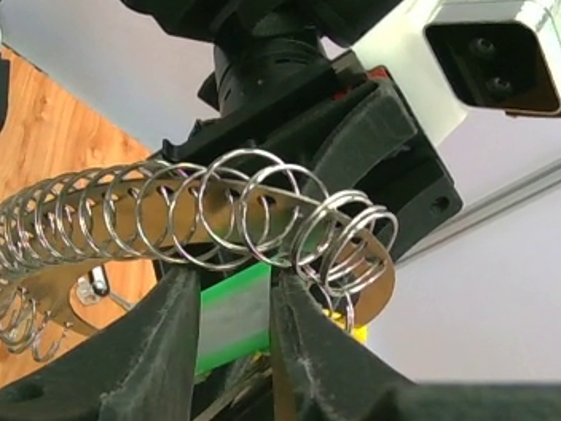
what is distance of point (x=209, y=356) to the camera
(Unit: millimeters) 145 mm.
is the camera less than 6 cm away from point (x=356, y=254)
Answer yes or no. No.
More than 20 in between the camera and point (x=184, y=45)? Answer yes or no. Yes.
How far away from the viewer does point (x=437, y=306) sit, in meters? 1.001 m.
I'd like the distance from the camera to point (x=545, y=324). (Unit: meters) 0.876 m.
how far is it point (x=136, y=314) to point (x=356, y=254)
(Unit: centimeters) 5.4 cm.
